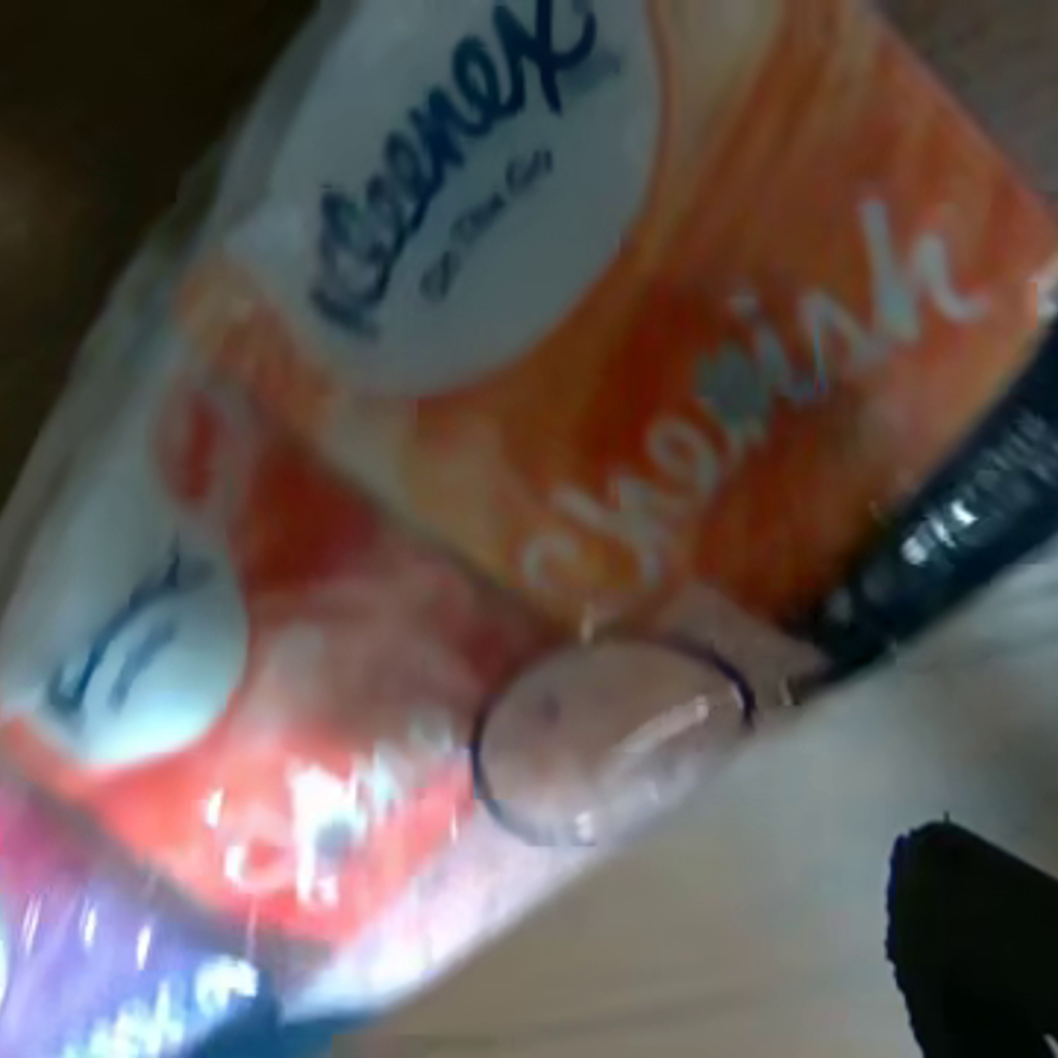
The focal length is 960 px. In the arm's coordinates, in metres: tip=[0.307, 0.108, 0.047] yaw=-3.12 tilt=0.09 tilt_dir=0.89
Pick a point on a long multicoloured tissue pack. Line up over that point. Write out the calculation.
Long multicoloured tissue pack: pixel (618, 362)
Going straight down, the gripper lands at: (426, 842)
Error right in the image ≈ 0.014 m
Error up in the image ≈ 0.051 m
Image right, in the arm's axes = (cos(yaw), sin(yaw)) = (cos(-3.12), sin(-3.12)) = (-1.000, -0.022)
Image up, in the arm's axes = (-sin(yaw), cos(yaw)) = (0.022, -1.000)
Move = error right · image right + error up · image up = 0.014 · (-1.000, -0.022) + 0.051 · (0.022, -1.000) = (-0.013, -0.051) m
Target = tip + move = (0.307, 0.108) + (-0.013, -0.051) = (0.294, 0.057) m
Distance to move = √((-0.013)² + (-0.051)²) = 0.053 m
Already lined up (within 0.02 m)? 0.053 ≥ 0.02, so no
